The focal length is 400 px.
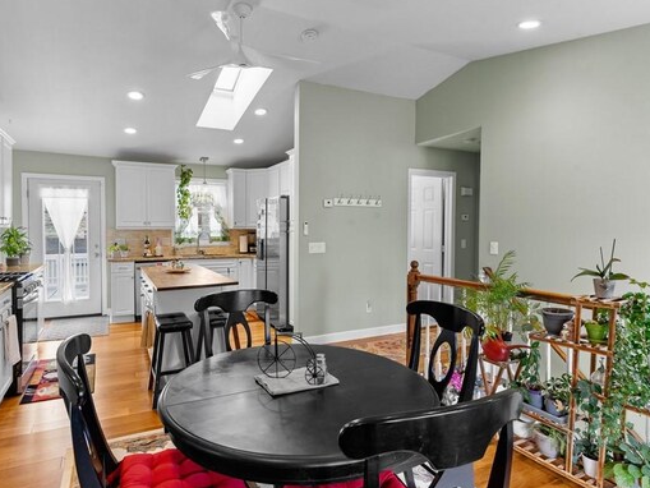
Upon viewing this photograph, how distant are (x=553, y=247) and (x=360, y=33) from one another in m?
2.67

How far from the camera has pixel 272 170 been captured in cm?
631

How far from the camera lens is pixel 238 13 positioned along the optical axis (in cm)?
292

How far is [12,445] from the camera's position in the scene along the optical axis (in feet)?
8.15

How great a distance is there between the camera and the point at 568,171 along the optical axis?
3.80m

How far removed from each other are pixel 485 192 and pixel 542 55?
1394 millimetres

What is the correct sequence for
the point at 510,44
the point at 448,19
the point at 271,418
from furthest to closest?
the point at 510,44
the point at 448,19
the point at 271,418

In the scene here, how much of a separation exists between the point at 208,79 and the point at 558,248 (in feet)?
12.6

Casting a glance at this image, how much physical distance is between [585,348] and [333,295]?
280 cm

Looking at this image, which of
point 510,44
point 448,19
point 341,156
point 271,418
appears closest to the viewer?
point 271,418

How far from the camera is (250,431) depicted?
49.5 inches

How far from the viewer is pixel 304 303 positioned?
4.57m

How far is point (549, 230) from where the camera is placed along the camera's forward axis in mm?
3947

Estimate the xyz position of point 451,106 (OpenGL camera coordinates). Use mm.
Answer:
(1476, 1625, -4763)

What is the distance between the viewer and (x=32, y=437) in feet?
8.48

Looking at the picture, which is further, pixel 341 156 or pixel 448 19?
pixel 341 156

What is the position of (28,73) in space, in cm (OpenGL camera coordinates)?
(-278, 160, -346)

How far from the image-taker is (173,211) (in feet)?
20.2

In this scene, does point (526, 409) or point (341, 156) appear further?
point (341, 156)

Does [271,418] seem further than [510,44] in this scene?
No

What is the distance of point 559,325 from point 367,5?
2589mm

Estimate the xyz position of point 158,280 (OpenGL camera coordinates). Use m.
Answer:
(-1.58, -0.34, -3.66)

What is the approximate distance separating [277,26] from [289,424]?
3.16 metres
